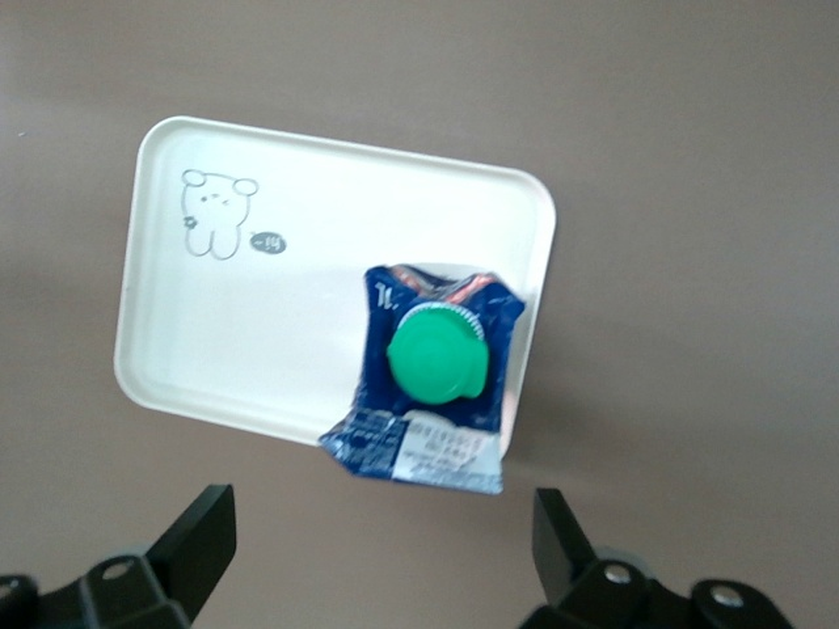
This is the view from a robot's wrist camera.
Looking at the green cap, how wide is it?

Probably around 33 millimetres.

Please tell me the depth of the green cap as seen from the camera.

I'd say 165 millimetres.

